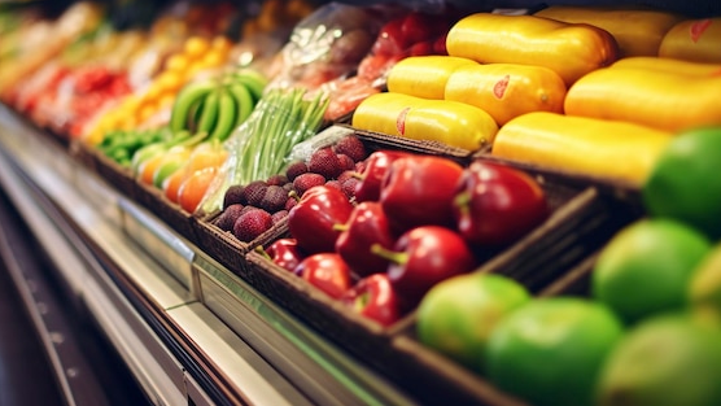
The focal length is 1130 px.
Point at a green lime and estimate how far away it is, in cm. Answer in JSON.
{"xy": [649, 267], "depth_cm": 67.2}
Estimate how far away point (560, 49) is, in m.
0.982
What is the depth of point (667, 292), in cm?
66.9
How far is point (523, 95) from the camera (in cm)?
96.6
